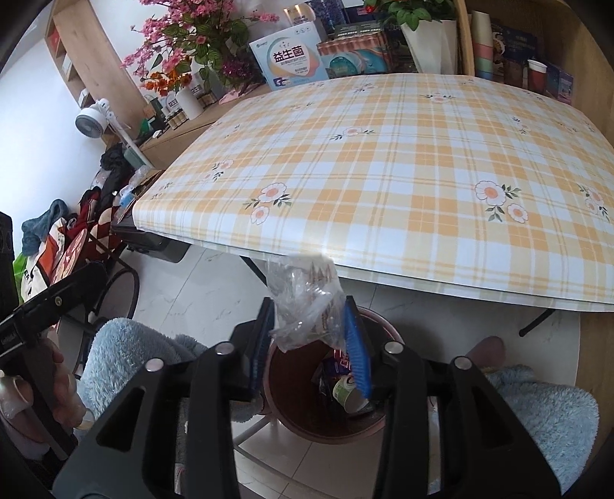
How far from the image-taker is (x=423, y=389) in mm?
55

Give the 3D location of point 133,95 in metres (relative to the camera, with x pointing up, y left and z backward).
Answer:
(1.271, 1.469, -1.272)

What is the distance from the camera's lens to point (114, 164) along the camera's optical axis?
4.141ft

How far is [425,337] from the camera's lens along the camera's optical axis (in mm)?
564

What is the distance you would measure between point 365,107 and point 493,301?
389 mm

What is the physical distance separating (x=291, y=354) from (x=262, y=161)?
0.380 meters

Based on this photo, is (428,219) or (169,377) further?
(428,219)

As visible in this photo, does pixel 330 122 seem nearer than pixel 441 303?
Yes

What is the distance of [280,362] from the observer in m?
0.428

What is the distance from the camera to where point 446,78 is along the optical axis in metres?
0.403

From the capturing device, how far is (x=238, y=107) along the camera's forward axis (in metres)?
0.681

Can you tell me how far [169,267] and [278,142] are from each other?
1027 millimetres

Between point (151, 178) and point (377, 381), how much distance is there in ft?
4.030

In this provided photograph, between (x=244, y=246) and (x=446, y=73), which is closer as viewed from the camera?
(x=244, y=246)

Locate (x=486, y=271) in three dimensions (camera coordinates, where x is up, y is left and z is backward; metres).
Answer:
(-0.023, -0.156, -0.163)

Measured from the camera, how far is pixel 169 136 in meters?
1.100

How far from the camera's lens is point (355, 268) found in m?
0.223
